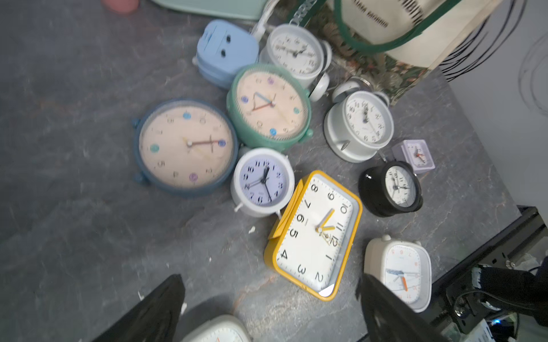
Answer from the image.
After rotating the photo 90 degrees clockwise, is the blue alarm clock located at <185, 146> lower or higher than the white square alarm clock located at <410, 151>?
Options: higher | lower
higher
To slide the blue alarm clock located at <185, 146> horizontally in the image until it touches the white square alarm clock located at <410, 151>, which way does the blue alarm clock located at <185, 146> move, left or right?
Options: left | right
right
